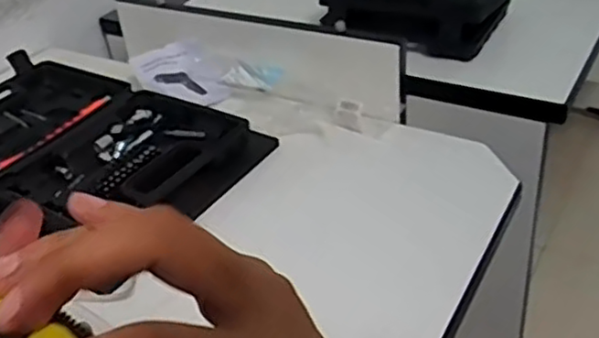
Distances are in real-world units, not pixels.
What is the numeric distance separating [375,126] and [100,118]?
0.296m

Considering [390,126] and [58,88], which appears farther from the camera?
[58,88]

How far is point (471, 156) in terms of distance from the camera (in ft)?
2.141

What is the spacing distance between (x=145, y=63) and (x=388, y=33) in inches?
11.85

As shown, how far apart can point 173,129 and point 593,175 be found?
134.1cm

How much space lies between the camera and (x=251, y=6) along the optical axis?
114.9 cm

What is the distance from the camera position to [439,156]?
2.182 ft

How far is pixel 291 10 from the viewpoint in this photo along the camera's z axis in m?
1.132

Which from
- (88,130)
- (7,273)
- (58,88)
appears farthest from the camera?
(58,88)

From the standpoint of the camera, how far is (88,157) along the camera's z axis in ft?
2.206

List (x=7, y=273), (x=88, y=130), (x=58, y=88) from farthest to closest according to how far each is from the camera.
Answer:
(x=58, y=88) → (x=88, y=130) → (x=7, y=273)

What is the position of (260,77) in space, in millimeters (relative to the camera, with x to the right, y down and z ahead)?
(-45, -104, 749)

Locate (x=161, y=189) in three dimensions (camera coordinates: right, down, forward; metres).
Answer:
(-0.127, 0.018, 0.611)

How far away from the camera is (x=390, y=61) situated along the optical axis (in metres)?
0.689

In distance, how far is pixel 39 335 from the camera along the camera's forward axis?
7.20 inches

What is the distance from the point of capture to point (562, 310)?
5.160 ft

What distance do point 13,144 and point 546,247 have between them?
4.052 feet

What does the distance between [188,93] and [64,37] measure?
0.988ft

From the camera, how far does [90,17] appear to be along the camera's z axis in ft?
3.306

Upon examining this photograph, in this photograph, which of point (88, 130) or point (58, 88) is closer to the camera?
point (88, 130)

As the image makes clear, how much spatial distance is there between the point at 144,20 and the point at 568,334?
1.264 m

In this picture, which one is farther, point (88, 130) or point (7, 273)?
point (88, 130)

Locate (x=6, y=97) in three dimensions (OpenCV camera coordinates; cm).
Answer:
(-34.7, -8.5, 77.9)
